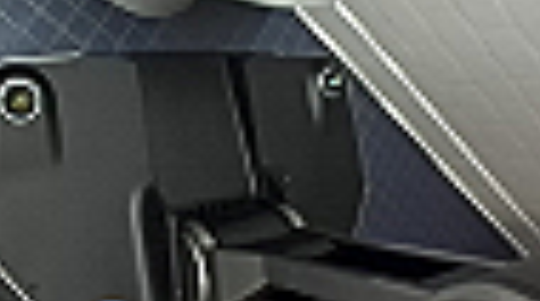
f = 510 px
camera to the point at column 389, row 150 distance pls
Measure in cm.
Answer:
around 149.9 centimeters
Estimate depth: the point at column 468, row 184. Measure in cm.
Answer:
around 166.7 centimeters
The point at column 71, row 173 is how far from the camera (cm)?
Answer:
around 62.7 centimeters
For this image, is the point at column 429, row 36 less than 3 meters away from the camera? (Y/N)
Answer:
Y
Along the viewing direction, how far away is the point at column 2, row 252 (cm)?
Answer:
around 55.6 centimeters
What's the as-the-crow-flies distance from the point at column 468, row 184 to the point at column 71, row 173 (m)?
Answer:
around 1.344 meters
